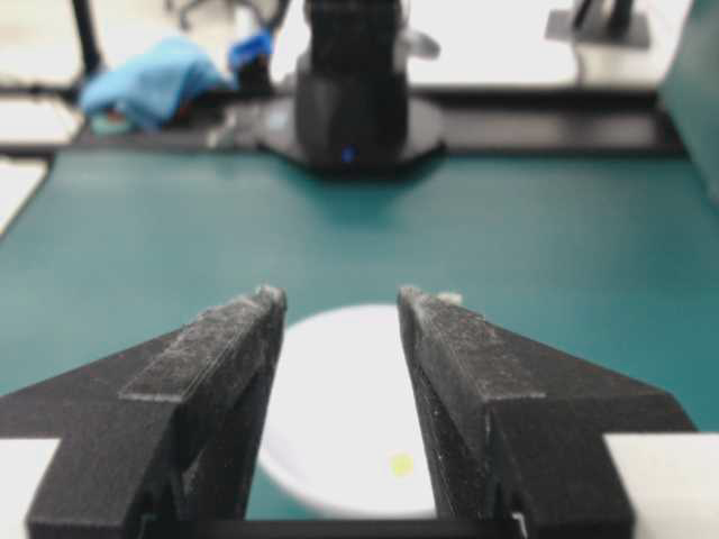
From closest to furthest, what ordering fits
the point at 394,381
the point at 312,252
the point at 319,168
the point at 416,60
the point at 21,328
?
the point at 394,381
the point at 21,328
the point at 312,252
the point at 319,168
the point at 416,60

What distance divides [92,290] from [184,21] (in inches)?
125.73

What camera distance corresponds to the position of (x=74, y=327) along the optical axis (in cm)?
54.4

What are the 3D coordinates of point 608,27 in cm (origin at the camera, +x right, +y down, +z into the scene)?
(44.7, -44.6, 128.8)

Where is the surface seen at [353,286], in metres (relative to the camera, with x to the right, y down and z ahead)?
(-0.001, 0.006, 0.595)

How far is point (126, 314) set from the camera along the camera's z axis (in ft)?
1.83

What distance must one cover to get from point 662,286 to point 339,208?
0.30 m

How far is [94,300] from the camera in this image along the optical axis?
1.877ft

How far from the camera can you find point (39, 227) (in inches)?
25.97

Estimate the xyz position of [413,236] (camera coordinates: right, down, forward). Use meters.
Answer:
(0.053, -0.039, 0.662)

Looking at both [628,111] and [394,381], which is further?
[628,111]

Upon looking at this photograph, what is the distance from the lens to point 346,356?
0.46 metres

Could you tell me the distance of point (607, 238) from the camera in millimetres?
666

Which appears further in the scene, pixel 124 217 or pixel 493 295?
pixel 124 217

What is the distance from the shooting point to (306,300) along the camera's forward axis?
22.79 inches

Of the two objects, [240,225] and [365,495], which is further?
[240,225]

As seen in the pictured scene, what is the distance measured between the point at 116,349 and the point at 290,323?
0.13 metres

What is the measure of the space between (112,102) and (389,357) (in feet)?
1.74

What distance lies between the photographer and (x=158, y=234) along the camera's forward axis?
25.78 inches

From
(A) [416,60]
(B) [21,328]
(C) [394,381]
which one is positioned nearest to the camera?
(C) [394,381]

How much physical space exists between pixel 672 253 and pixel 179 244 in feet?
1.43

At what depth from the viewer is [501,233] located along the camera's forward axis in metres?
0.67

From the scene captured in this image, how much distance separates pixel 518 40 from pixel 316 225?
70.1 cm
